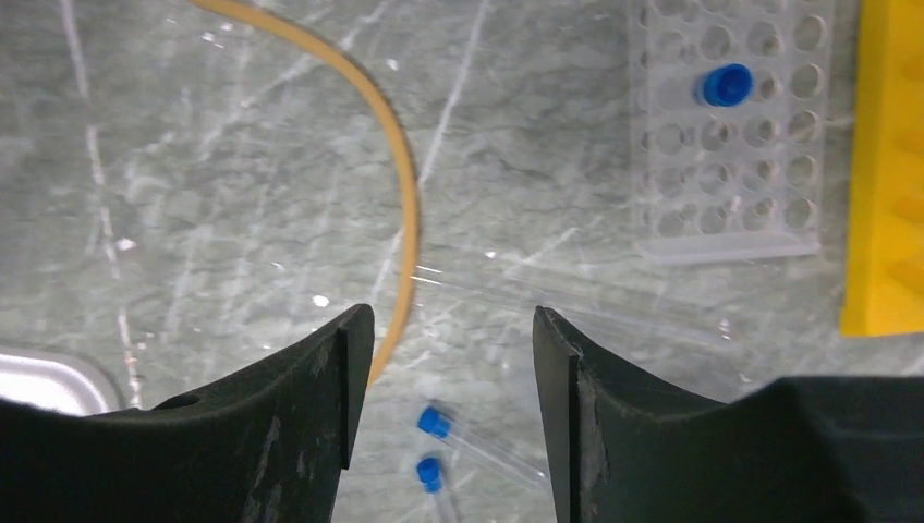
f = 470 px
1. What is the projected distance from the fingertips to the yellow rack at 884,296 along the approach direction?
0.058 m.
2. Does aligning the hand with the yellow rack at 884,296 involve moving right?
Yes.
